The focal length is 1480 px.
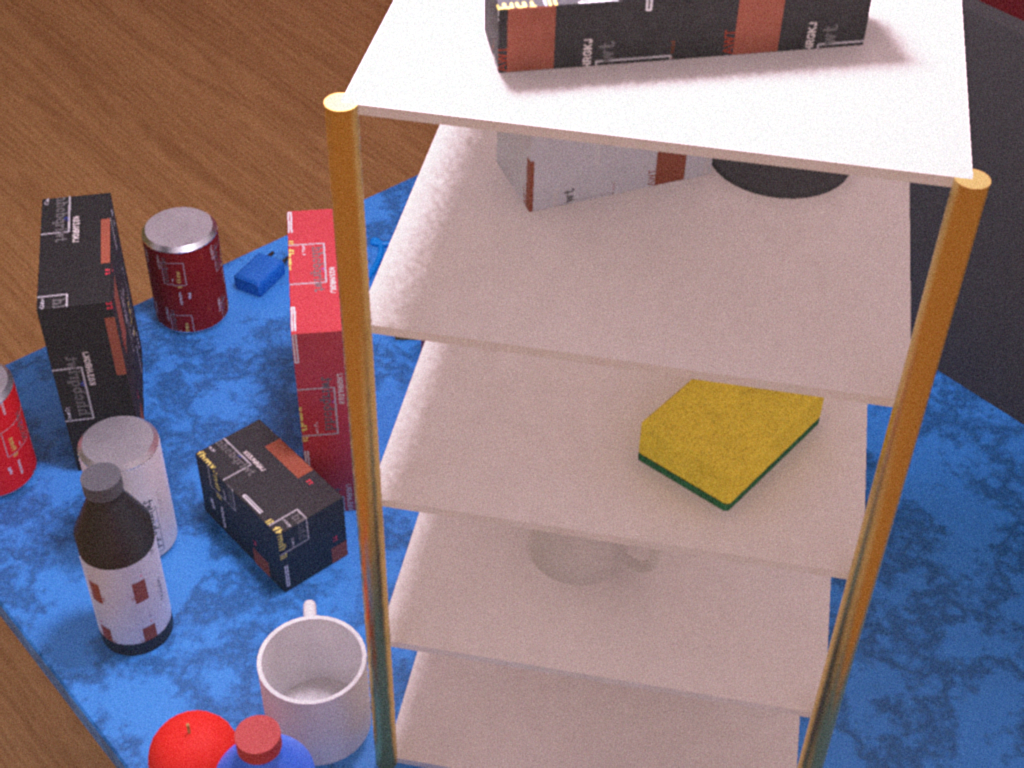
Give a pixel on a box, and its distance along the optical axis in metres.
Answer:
(88, 313), 1.242 metres

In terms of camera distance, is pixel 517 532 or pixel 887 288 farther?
pixel 517 532

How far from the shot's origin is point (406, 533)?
51.63 inches

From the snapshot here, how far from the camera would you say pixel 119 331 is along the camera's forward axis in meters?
1.277

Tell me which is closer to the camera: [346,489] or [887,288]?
[887,288]

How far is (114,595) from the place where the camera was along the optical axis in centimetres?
115.5

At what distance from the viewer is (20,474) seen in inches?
52.39

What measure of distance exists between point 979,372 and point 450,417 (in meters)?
0.671

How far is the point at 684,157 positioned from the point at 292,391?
0.620 meters

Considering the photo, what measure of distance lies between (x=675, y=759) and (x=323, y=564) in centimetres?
34.6

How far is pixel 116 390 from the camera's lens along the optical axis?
1.304 metres

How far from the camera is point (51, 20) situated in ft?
11.456

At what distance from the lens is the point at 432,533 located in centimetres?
111.1

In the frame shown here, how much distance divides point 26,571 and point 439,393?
477 millimetres

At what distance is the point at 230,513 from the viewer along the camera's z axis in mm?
1275

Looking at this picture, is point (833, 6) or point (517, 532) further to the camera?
point (517, 532)

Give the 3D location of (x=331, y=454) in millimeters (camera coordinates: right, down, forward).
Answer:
(-156, 61, 1278)

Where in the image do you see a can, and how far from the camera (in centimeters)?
(185,269), 144.6 centimeters

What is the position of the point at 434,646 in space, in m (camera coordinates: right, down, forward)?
(-0.054, 0.184, 1.033)
